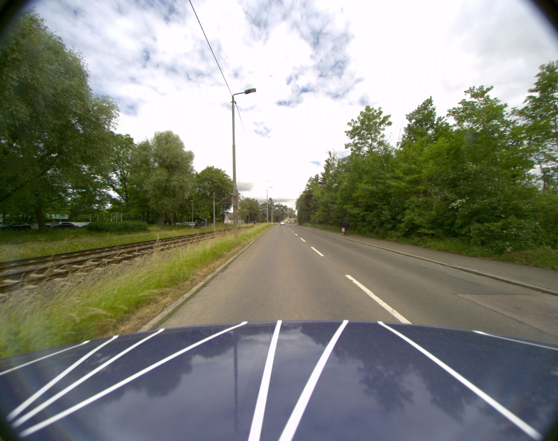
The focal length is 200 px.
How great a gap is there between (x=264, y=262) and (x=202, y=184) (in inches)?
1795

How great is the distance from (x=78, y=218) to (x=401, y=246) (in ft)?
326

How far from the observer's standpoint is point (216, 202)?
49378 mm

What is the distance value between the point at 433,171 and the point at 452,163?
196 cm

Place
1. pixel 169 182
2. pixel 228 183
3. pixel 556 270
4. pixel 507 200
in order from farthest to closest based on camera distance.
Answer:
pixel 228 183 > pixel 169 182 > pixel 507 200 > pixel 556 270

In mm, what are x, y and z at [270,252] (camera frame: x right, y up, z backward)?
(-503, -1580, -10534)

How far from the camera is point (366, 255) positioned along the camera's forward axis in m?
9.33

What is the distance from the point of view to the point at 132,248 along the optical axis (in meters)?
13.6

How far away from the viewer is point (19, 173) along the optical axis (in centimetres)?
1500

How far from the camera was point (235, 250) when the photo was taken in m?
10.5

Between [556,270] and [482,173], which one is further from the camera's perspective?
[482,173]

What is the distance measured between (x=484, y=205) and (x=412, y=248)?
148 inches

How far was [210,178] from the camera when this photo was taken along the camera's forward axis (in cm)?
5111

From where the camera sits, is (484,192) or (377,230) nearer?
(484,192)

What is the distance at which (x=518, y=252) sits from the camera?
6.30 metres

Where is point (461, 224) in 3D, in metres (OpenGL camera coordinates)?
(7.34, -0.09, -7.92)

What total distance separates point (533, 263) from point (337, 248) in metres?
7.10

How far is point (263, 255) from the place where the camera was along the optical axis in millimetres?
9402

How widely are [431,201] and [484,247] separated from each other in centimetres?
401

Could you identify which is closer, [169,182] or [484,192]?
[484,192]

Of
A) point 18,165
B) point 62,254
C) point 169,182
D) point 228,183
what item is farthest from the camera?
point 228,183

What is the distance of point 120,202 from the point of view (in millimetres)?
35110

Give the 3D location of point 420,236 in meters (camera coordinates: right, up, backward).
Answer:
(7.81, -0.75, -10.85)
